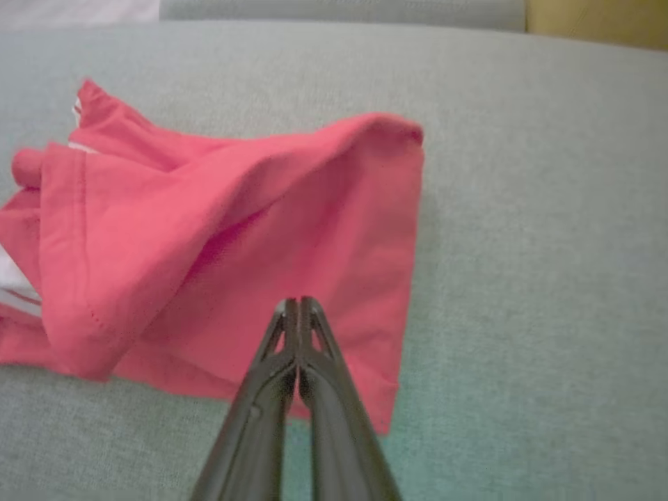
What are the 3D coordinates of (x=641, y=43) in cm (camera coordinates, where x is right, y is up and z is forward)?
(35.2, 23.7, 41.8)

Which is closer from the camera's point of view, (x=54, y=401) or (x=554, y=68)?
(x=54, y=401)

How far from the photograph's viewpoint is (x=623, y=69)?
303mm

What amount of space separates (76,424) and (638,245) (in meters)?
0.302

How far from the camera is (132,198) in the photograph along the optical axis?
131 millimetres

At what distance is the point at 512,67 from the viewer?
29.6 cm

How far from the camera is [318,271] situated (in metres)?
0.161

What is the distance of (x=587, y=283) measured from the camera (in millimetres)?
187

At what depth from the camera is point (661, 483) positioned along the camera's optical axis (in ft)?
0.468

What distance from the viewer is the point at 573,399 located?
0.518 feet

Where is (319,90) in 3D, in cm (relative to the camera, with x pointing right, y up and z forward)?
(-1.2, 12.8, 27.7)

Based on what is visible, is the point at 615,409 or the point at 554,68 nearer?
the point at 615,409

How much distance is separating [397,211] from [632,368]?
0.125 meters

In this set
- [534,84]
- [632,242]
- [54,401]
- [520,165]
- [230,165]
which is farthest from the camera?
[534,84]

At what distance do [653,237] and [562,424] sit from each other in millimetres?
122

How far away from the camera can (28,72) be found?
293mm

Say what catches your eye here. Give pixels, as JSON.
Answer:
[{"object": "garment", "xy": [236, 243]}]

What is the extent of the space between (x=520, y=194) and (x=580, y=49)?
0.209 meters
